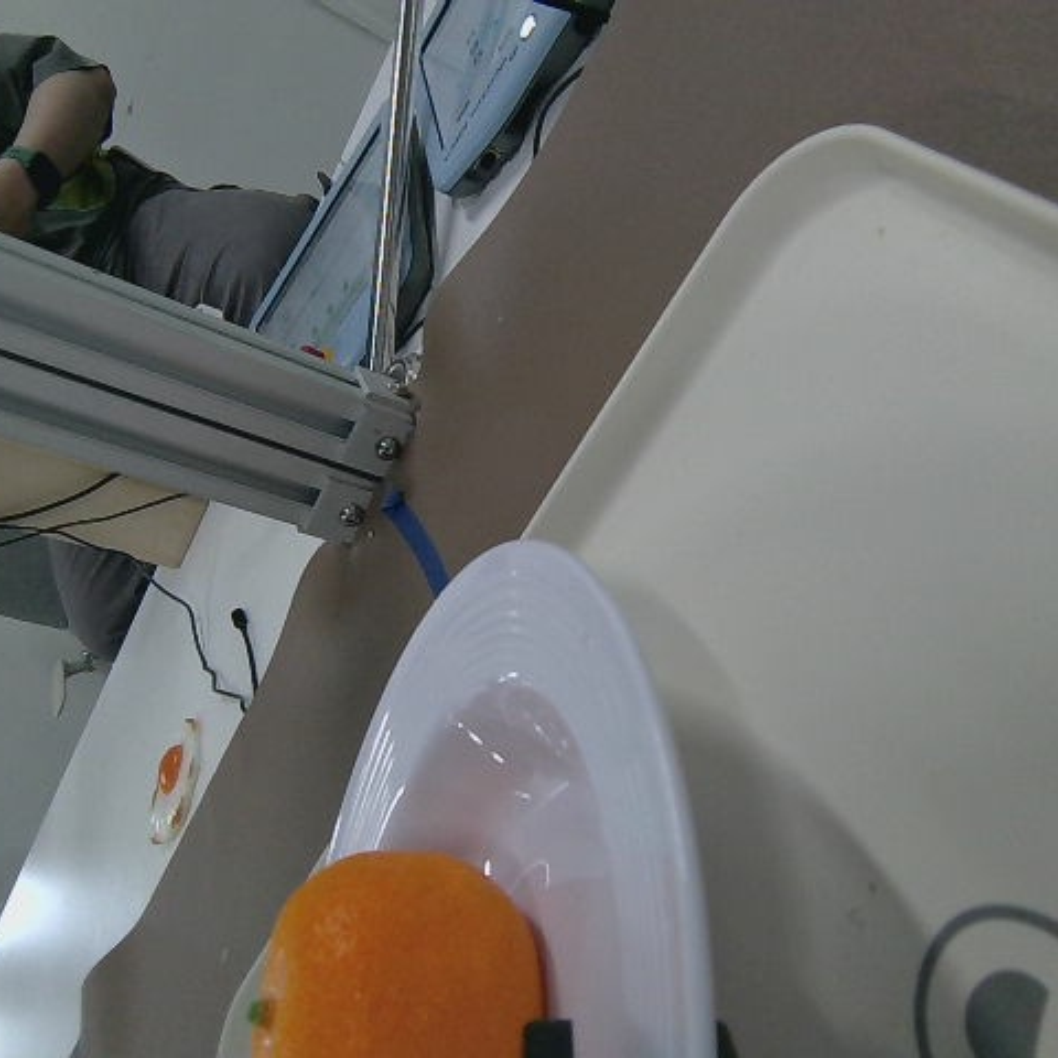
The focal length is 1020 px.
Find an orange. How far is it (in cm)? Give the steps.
Position in the image: (404, 957)
Endpoints: (270, 954), (536, 954)
Size in the image = 536 - 270 = 266 px
Real size ≈ 5.2 cm
Depth = focal length · real size / size in the image = 1020 · 5.2 / 266 = 19.9 cm
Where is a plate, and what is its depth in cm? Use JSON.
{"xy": [516, 754], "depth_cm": 22.4}
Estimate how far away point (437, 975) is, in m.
0.190
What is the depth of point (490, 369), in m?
0.367
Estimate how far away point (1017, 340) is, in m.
0.190
